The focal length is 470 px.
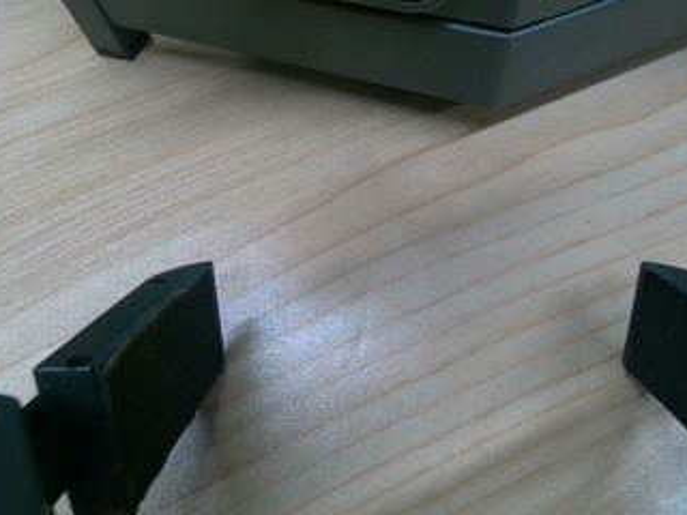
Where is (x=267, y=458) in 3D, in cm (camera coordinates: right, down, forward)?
(-1.9, 5.2, 12.1)

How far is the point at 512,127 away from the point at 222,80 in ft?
0.380

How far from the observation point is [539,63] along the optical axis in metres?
0.146

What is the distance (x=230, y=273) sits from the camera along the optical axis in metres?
0.148

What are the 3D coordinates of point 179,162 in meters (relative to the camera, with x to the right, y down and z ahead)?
(-0.059, -0.034, 0.172)

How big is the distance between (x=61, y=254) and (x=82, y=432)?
0.108 metres

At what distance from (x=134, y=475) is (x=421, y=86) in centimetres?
13.9

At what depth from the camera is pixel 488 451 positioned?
0.385 ft

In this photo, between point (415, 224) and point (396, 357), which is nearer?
point (396, 357)

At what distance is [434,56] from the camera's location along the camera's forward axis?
147 millimetres

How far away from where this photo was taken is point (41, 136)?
0.183 meters

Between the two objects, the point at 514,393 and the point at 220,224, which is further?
the point at 220,224

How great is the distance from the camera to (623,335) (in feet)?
0.422

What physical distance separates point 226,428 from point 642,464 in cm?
10.8

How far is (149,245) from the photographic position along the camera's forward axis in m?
0.156

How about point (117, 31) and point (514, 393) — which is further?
point (117, 31)

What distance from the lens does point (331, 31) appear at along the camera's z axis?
15.4cm
